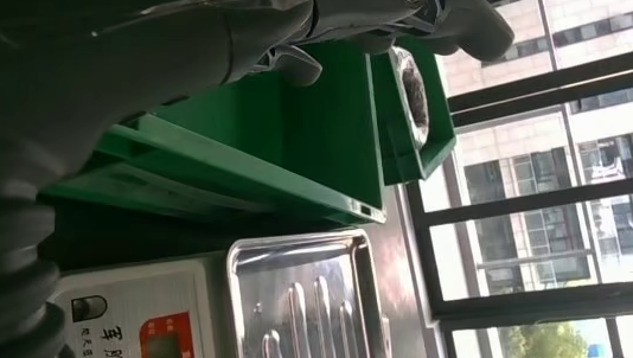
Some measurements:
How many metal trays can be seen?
One metal tray
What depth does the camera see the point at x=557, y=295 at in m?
The camera is 2.14m from the point at x=557, y=295.
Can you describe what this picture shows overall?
A dark robotic hand reaches across the top of a tilted view, over green plastic containers. Below them are a shiny metal tray and a flat, light-coloured device with an orange-red panel and Chinese characters. Dark-framed windows on the right look out onto pale buildings and some greenery.
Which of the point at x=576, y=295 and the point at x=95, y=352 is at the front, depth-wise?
The point at x=95, y=352 is the nearer one.
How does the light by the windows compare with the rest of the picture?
The windows are bright and washed out, while the robot hand and the area beneath it are quite dark.
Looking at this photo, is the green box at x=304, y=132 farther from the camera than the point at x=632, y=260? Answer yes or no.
no
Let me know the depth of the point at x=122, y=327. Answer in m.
Looks like 0.29m.
